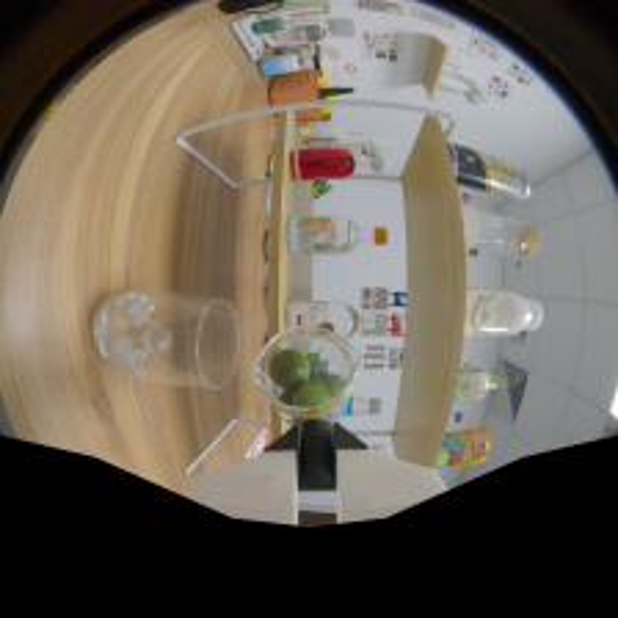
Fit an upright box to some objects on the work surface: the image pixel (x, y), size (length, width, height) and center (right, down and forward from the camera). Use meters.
- clear drinking glass: [158, 337]; [0.065, 0.064, 0.136]; [-0.127, 0.023, 0.160] m

